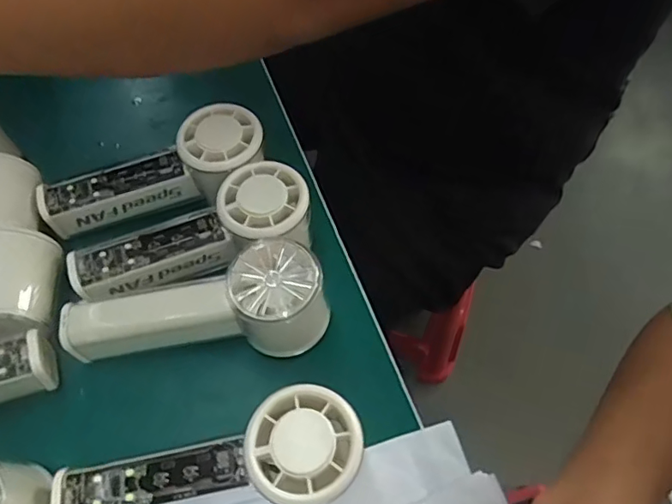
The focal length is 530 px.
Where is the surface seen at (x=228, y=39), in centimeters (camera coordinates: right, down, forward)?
(-6.1, -12.1, 30.3)

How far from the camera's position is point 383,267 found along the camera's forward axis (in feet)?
2.070

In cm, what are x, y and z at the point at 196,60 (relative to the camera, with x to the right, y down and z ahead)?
(-8.2, -11.3, 31.5)

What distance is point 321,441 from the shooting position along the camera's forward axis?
0.855 ft

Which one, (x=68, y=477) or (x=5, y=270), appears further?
(x=5, y=270)

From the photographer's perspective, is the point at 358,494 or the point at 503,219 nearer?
the point at 358,494

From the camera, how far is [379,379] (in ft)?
1.115

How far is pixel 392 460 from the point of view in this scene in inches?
12.31

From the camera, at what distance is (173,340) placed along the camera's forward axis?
1.064 feet

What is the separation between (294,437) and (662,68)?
4.878ft

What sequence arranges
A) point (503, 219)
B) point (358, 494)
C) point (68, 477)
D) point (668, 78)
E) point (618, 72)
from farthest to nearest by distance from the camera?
point (668, 78) > point (503, 219) > point (618, 72) > point (358, 494) > point (68, 477)

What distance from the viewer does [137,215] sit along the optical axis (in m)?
0.375

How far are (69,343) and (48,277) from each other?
0.045 metres

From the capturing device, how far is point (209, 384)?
33.4 centimetres

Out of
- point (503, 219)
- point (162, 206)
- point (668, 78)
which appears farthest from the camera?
point (668, 78)

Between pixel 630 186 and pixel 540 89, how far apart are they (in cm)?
112.7

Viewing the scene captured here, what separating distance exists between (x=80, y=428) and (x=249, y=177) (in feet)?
0.599

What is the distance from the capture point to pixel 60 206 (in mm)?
353

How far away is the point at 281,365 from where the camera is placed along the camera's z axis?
1.117ft

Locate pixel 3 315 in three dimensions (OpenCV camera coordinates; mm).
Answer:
(-185, 35, 297)

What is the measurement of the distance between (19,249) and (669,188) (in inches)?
64.13

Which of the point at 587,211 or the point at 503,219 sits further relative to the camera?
the point at 587,211

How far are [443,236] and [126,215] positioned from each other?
1.203 ft
